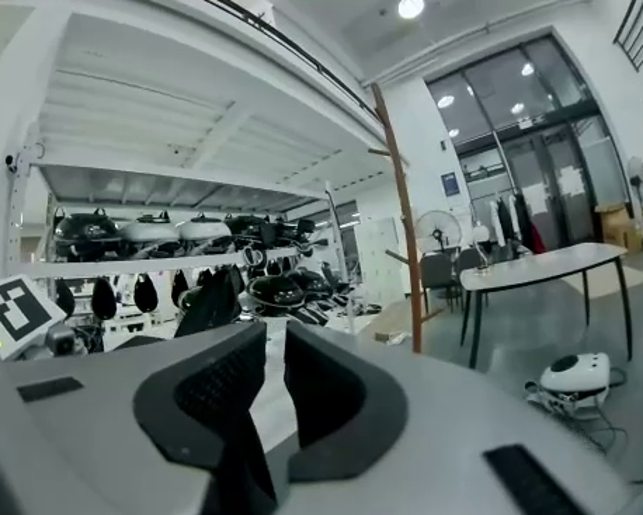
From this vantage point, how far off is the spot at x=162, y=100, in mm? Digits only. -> 1223
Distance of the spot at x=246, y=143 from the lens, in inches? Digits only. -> 94.4
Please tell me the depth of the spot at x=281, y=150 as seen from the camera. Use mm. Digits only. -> 2824
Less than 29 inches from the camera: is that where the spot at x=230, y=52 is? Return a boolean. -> False
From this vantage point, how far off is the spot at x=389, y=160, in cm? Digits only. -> 334.8
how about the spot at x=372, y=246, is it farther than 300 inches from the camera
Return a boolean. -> False
